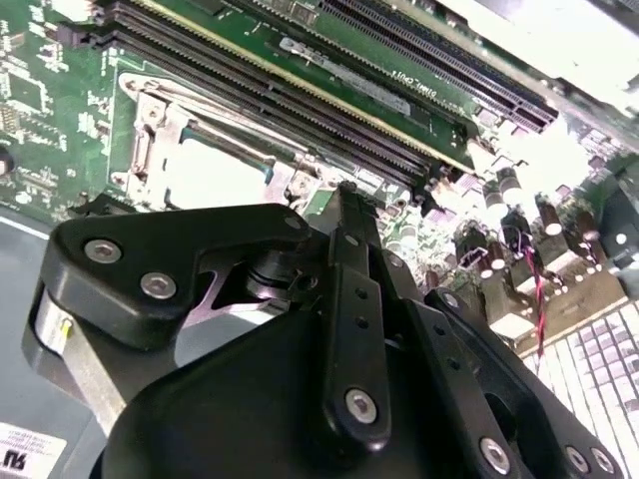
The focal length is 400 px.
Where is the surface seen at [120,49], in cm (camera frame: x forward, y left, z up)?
(15.3, 7.7, 7.3)

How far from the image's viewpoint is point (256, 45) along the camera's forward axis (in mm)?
117

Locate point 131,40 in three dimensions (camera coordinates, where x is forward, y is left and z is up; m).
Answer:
(0.144, 0.068, 0.072)

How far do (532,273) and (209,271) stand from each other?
5.37 inches

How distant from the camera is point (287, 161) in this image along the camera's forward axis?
173 mm

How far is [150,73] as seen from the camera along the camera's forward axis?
0.157 meters

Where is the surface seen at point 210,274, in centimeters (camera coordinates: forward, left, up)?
(9.6, 2.6, -0.9)

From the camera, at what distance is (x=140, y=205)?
20.3cm

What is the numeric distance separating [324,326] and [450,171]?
0.315 feet

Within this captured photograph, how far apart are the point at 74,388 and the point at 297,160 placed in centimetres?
12.1

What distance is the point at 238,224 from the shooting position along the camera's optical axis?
0.324 feet

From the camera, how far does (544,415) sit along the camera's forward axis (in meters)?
0.084

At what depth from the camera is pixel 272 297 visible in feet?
0.354

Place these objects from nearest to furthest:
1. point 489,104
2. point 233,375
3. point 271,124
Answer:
point 233,375 < point 489,104 < point 271,124

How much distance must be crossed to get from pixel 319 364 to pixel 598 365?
0.453 ft

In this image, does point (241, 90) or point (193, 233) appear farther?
point (241, 90)

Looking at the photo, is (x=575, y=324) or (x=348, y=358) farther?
(x=575, y=324)

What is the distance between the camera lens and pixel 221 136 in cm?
16.7

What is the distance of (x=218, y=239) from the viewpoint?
0.090m

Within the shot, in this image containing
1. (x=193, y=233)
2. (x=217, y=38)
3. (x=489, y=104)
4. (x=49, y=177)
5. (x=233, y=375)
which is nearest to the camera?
(x=233, y=375)

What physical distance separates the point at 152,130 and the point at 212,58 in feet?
0.155

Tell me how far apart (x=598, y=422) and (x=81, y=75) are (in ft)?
0.795

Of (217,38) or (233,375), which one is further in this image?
(217,38)
